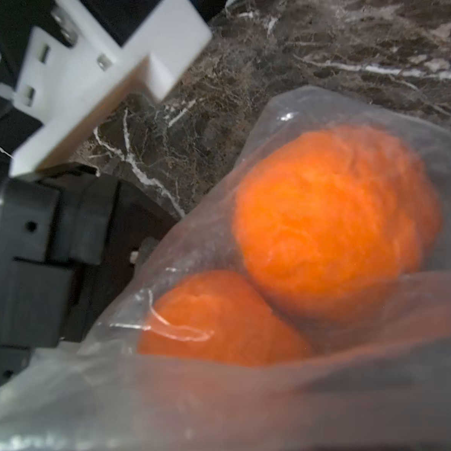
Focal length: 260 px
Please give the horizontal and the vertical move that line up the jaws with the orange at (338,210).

Go 5.1 centimetres right and 5.3 centimetres up.

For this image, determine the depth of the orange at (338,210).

Close to 9.6 centimetres.

